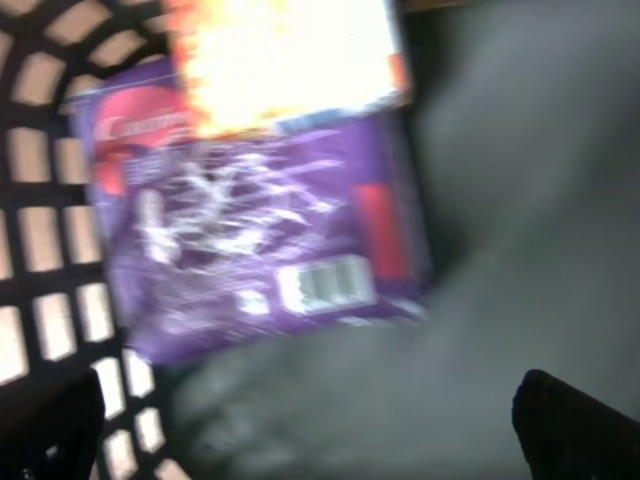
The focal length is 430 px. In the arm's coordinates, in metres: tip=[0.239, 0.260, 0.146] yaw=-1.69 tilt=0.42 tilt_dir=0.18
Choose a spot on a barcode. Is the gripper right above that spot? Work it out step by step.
Barcode: pixel (327, 286)
Where the gripper would land: (329, 313)
Gap right in the picture ~ 0.000 m
Gap up in the picture ~ 0.011 m
Picture right, in the arm's axes = (cos(yaw), sin(yaw)) = (cos(-1.69), sin(-1.69)) = (-0.119, -0.993)
Picture up, in the arm's axes = (-sin(yaw), cos(yaw)) = (0.993, -0.119)
Move = gap right * picture right + gap up * picture up = 0.000 * (-0.119, -0.993) + 0.011 * (0.993, -0.119) = (0.011, -0.001) m
New position = tip + move = (0.239, 0.260) + (0.011, -0.001) = (0.250, 0.259) m
Length of the move = sqrt(0.011**2 + (-0.001)**2) = 0.011 m
Lined up (within 0.02 m)? 0.011 < 0.02, so yes
